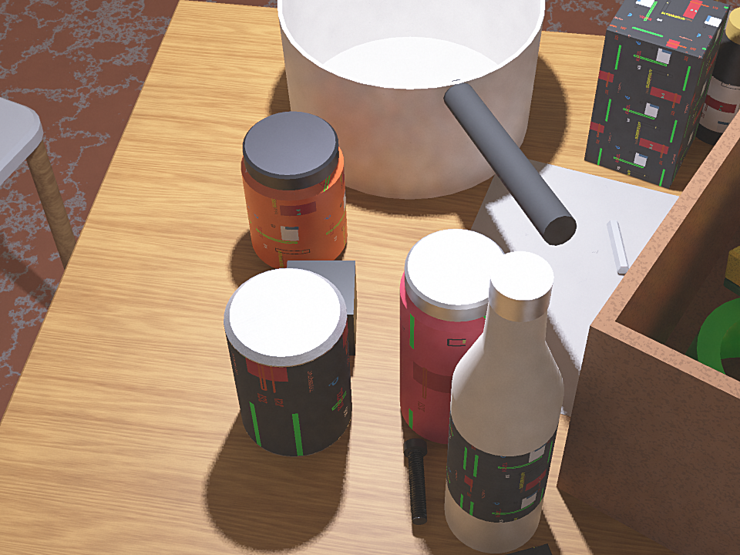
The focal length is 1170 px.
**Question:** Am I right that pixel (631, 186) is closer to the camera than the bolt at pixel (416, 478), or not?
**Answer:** no

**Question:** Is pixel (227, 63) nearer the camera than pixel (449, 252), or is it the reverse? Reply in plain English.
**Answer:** The closer one is pixel (449, 252).

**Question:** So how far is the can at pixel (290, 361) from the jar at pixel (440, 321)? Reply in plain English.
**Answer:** About 9.0 cm.

